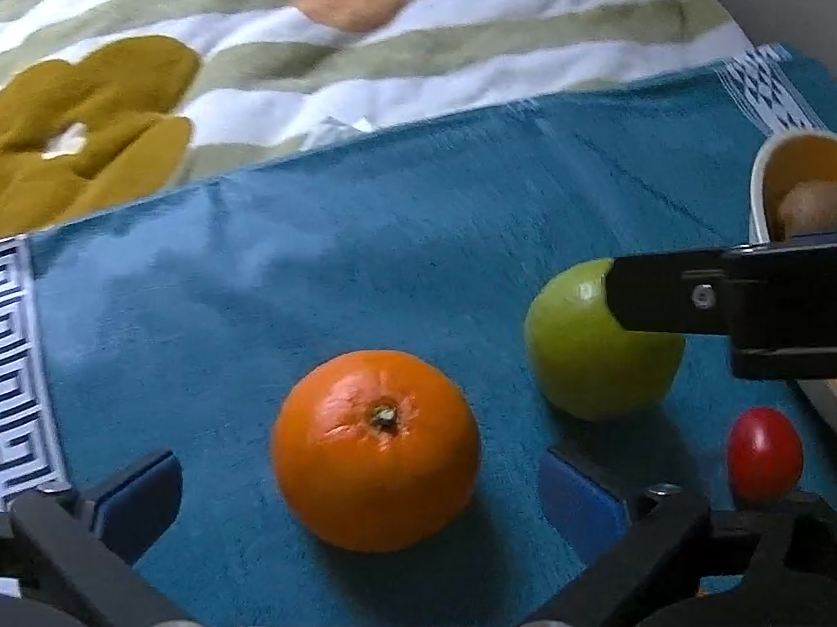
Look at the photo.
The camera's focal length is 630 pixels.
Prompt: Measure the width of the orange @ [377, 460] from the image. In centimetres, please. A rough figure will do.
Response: 5

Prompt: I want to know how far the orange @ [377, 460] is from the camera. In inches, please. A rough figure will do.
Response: 6

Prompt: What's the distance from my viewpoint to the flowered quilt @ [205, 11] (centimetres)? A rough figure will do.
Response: 59

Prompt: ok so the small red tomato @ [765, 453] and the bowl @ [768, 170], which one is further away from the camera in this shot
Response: bowl

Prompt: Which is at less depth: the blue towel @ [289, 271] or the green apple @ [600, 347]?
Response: green apple

